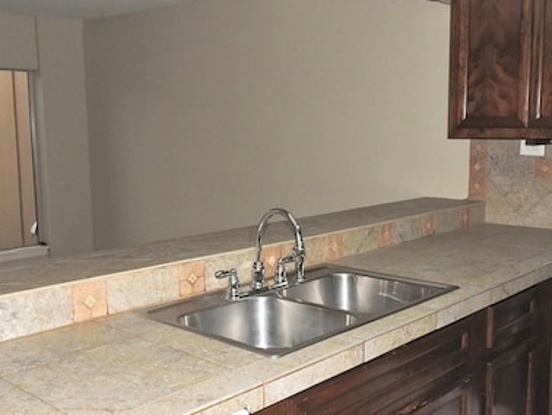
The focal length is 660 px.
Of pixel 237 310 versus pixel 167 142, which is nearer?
pixel 237 310

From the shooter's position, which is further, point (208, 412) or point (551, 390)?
point (551, 390)

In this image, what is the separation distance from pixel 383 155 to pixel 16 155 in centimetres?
331

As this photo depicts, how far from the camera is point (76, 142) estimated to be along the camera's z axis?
548 centimetres

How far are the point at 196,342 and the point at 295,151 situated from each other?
242cm

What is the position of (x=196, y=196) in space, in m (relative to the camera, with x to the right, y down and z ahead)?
(-0.54, -0.07, 4.57)

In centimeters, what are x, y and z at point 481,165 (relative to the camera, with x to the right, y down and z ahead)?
(100, -20, 318)

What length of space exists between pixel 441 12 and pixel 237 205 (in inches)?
71.4

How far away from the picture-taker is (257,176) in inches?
162

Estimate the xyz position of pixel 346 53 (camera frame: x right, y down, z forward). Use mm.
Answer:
(384, -831, 3557)

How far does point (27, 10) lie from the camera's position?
491cm

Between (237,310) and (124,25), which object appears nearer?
(237,310)

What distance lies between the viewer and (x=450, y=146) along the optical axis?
320cm

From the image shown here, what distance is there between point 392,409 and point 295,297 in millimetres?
535

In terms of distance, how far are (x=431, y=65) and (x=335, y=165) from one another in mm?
809

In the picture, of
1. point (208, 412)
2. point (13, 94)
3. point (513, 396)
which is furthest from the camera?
point (13, 94)

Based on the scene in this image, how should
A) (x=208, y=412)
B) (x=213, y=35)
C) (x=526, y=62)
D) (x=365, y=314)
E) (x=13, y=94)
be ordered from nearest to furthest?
(x=208, y=412) → (x=365, y=314) → (x=526, y=62) → (x=213, y=35) → (x=13, y=94)

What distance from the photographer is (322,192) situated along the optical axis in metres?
3.79

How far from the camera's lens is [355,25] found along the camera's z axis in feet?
11.5

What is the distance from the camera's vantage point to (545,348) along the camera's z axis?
2482mm

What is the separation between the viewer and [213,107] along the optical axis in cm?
436

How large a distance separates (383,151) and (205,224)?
1.55 metres

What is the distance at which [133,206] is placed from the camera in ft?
16.9
